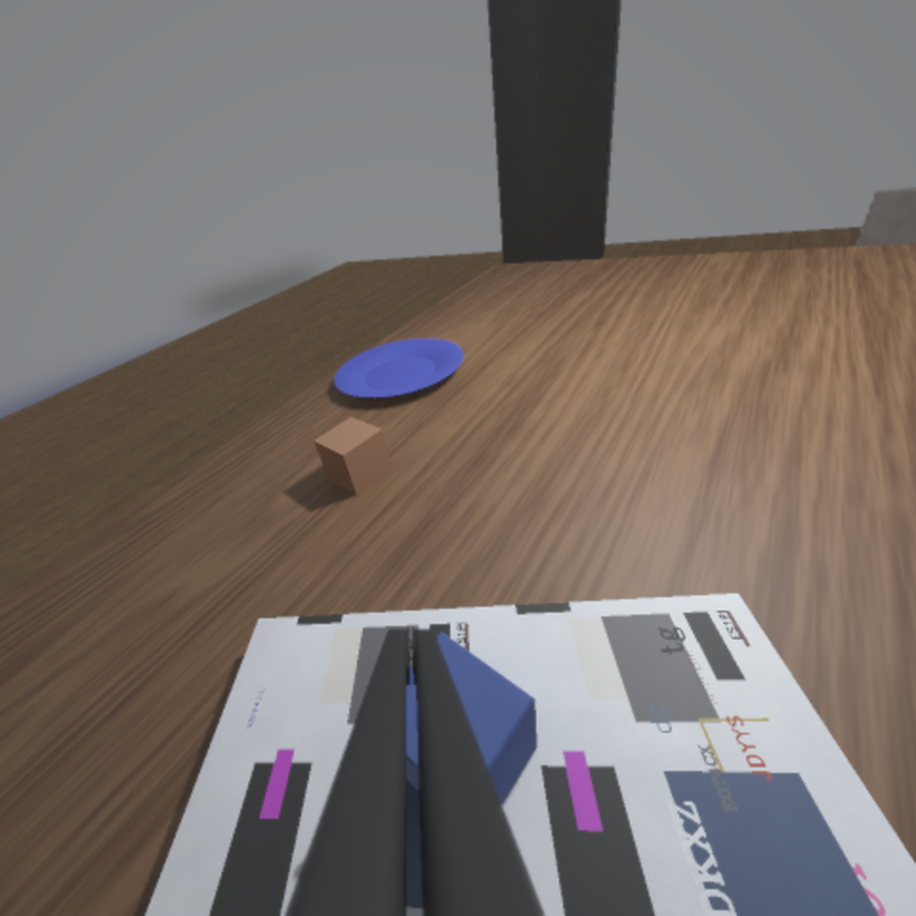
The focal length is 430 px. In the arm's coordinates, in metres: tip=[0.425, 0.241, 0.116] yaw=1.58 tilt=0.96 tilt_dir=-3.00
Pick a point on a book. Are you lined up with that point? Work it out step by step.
Book: at (611, 781)
Where the gripper would land if lowered straight down: (431, 696)
Offset right in the image ~ 0.060 m
Offset up in the image ~ -0.016 m
Image right, in the arm's axes = (cos(yaw), sin(yaw)) = (cos(1.58), sin(1.58)) = (-0.009, 1.000)
Image up, in the arm's axes = (-sin(yaw), cos(yaw)) = (-1.000, -0.009)
Move = offset right * image right + offset up * image up = 0.060 * (-0.009, 1.000) + (-0.016) * (-1.000, -0.009) = (0.015, 0.060) m
Goal = tip + move = (0.425, 0.241) + (0.015, 0.060) = (0.440, 0.301) m
Length of the move = sqrt(0.015**2 + 0.060**2) = 0.062 m
Lined up (within 0.02 m)? 0.062 >= 0.02, so no
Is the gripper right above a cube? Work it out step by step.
Cube: at (353, 455)
Where the gripper would land if lowered straight down: (431, 696)
Offset right in the image ~ -0.056 m
Offset up in the image ~ 0.201 m
Image right, in the arm's axes = (cos(yaw), sin(yaw)) = (cos(1.58), sin(1.58)) = (-0.009, 1.000)
Image up, in the arm's axes = (-sin(yaw), cos(yaw)) = (-1.000, -0.009)
Move = offset right * image right + offset up * image up = -0.056 * (-0.009, 1.000) + 0.201 * (-1.000, -0.009) = (-0.200, -0.058) m
Goal = tip + move = (0.425, 0.241) + (-0.200, -0.058) = (0.225, 0.183) m
Length of the move = sqrt((-0.200)**2 + (-0.058)**2) = 0.208 m
Lined up (within 0.02 m)? 0.208 >= 0.02, so no
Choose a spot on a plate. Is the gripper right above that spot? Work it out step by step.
Plate: at (399, 367)
Where the gripper would land if lowered straight down: (431, 696)
Offset right in the image ~ -0.029 m
Offset up in the image ~ 0.428 m
Image right, in the arm's axes = (cos(yaw), sin(yaw)) = (cos(1.58), sin(1.58)) = (-0.009, 1.000)
Image up, in the arm's axes = (-sin(yaw), cos(yaw)) = (-1.000, -0.009)
Move = offset right * image right + offset up * image up = -0.029 * (-0.009, 1.000) + 0.428 * (-1.000, -0.009) = (-0.428, -0.033) m
Goal = tip + move = (0.425, 0.241) + (-0.428, -0.033) = (-0.003, 0.208) m
Length of the move = sqrt((-0.428)**2 + (-0.033)**2) = 0.429 m
Lined up (within 0.02 m)? 0.429 >= 0.02, so no
